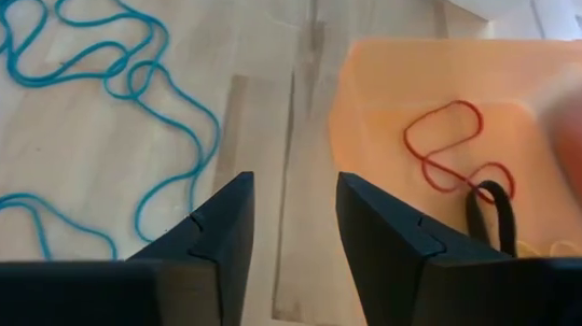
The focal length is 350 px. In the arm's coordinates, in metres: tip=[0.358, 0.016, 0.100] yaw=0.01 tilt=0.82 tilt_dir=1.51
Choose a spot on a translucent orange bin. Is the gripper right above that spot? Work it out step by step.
Translucent orange bin: pixel (403, 76)
Going straight down, the gripper lands at: (272, 244)
Error right in the picture ≈ 0.084 m
Error up in the picture ≈ 0.102 m
Picture right, in the arm's axes = (cos(yaw), sin(yaw)) = (cos(0.01), sin(0.01)) = (1.000, 0.010)
Picture up, in the arm's axes = (-sin(yaw), cos(yaw)) = (-0.010, 1.000)
Move = error right · picture right + error up · picture up = 0.084 · (1.000, 0.010) + 0.102 · (-0.010, 1.000) = (0.083, 0.103) m
Target = tip + move = (0.358, 0.016) + (0.083, 0.103) = (0.441, 0.119) m
Distance to move = √(0.083² + 0.103²) = 0.132 m
Lined up (within 0.02 m)? 0.132 ≥ 0.02, so no
